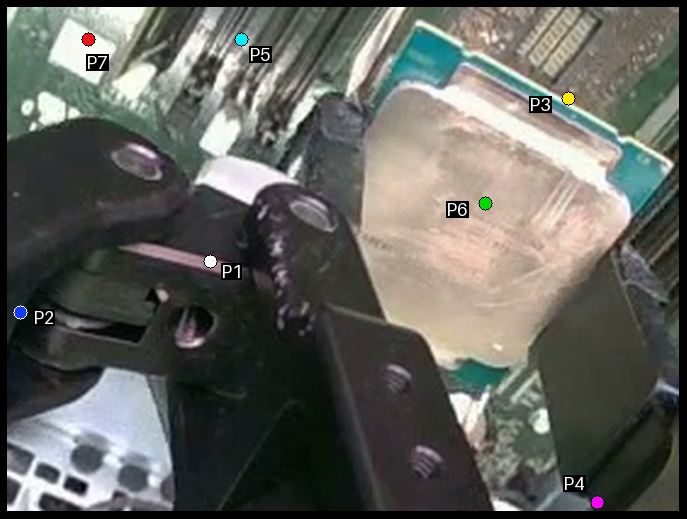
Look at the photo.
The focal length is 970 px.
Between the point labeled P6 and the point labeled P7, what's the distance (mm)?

136 millimeters

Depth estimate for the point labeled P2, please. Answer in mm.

99 millimeters

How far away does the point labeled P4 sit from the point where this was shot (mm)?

122 millimeters

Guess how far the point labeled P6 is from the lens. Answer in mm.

144 millimeters

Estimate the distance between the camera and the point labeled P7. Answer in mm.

242 millimeters

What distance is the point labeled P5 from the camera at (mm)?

236 millimeters

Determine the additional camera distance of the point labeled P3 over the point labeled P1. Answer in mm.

134 millimeters

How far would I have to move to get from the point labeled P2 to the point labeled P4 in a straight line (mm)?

74 millimeters

